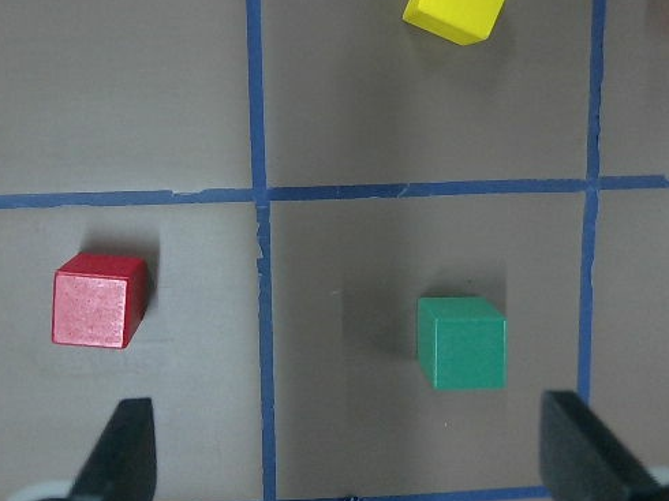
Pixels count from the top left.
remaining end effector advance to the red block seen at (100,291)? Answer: 23.9 cm in the pointing direction.
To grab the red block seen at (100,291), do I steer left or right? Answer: My answer: left.
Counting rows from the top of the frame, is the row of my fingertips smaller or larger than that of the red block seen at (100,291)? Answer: The row number is larger for the fingertips.
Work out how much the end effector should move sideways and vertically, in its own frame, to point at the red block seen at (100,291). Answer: It's 13.7 cm left and 4.0 cm down.
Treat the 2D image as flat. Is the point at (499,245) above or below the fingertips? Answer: In the 2D image, the point at (499,245) is above the fingertips.
